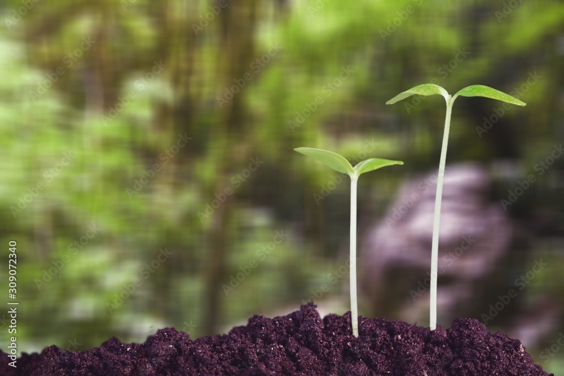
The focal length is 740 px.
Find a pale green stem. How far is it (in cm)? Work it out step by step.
Location: (437, 221)
Opposite edges: (431, 329), (449, 99)
Size in the image = √((449 - 431)² + (329 - 99)²) = 231 px
Physical size ≈ 6.2 cm
Distance = focal length · physical size / size in the image = 740 · 6.2 / 231 = 19.9 cm
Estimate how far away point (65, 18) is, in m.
0.277
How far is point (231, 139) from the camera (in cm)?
28.5
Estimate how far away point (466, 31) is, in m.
0.280
